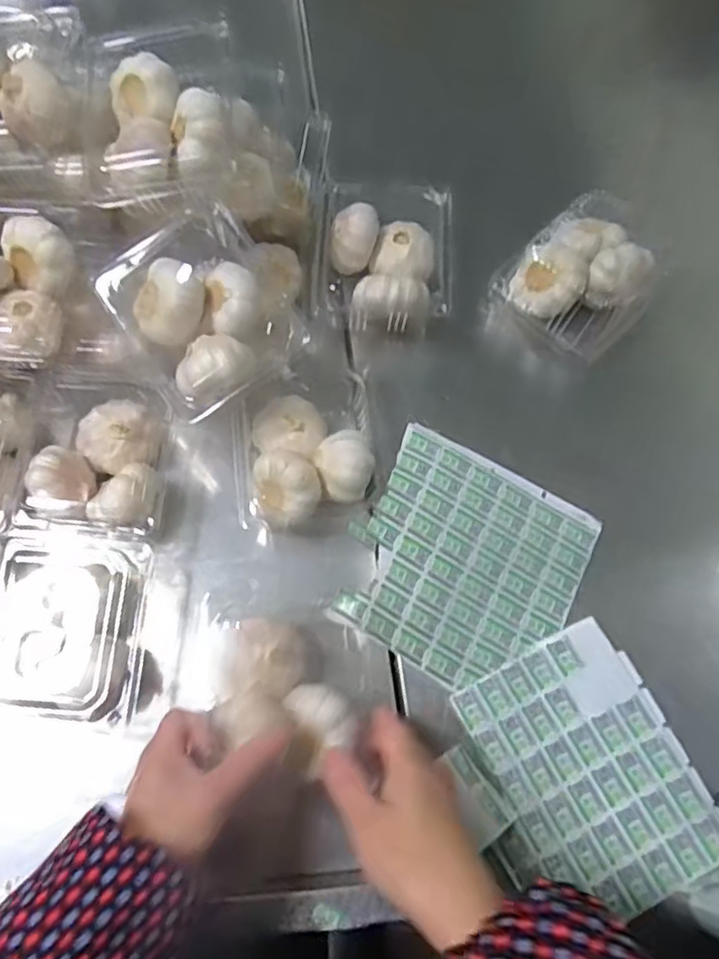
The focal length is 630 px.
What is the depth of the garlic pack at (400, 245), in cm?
55.9
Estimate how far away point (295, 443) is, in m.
0.48
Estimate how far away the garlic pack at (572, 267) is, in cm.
55.1
